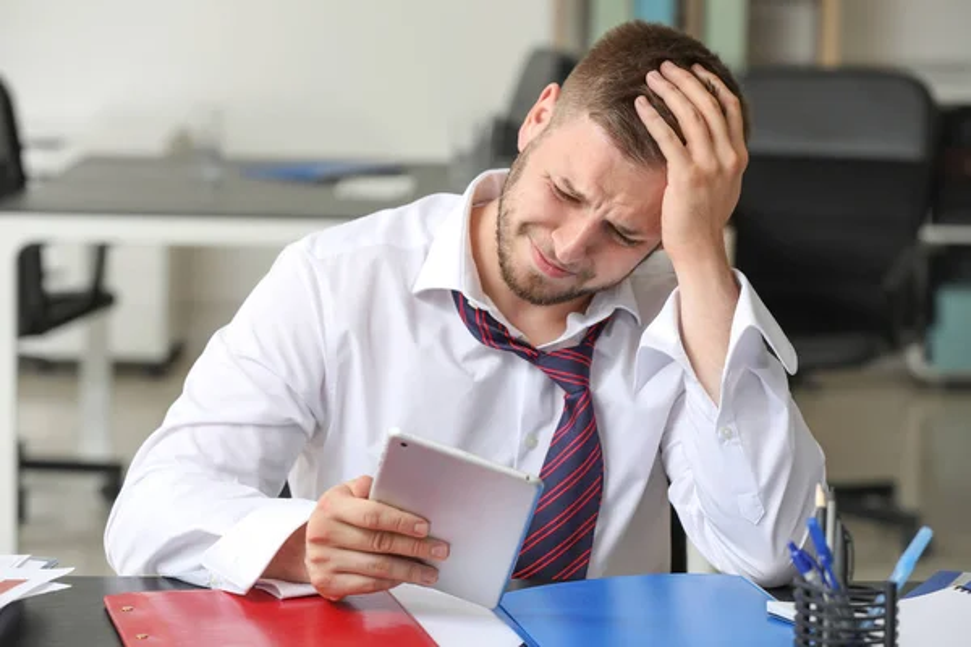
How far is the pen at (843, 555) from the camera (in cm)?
202.7
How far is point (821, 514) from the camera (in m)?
2.038
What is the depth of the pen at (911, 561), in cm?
207.3
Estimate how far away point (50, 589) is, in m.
2.234
